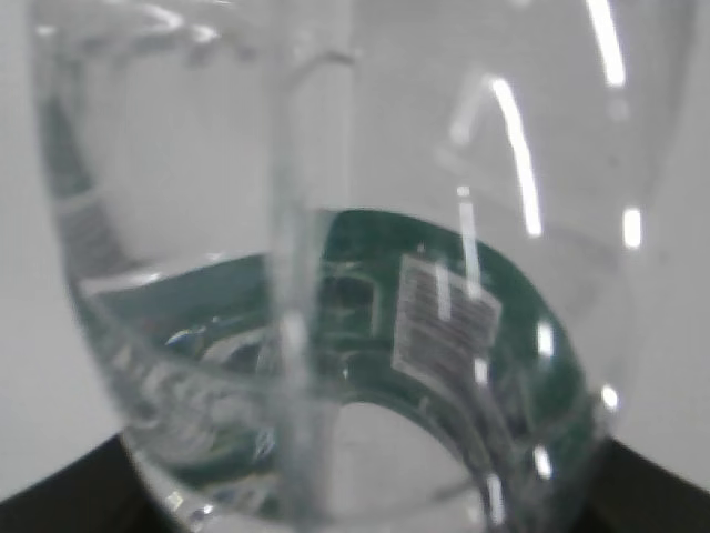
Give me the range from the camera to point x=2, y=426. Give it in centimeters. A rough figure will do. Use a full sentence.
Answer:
The distance from the camera to point x=2, y=426 is 29 centimeters.
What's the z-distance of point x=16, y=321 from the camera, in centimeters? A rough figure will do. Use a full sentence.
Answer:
Point x=16, y=321 has a depth from the camera of 30 centimeters.
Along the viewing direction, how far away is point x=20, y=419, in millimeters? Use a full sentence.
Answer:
From where the picture was taken, point x=20, y=419 is about 309 millimeters away.
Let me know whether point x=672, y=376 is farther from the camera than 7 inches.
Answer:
yes
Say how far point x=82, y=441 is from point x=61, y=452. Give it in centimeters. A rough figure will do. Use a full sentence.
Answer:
Point x=82, y=441 and point x=61, y=452 are 3 centimeters apart.
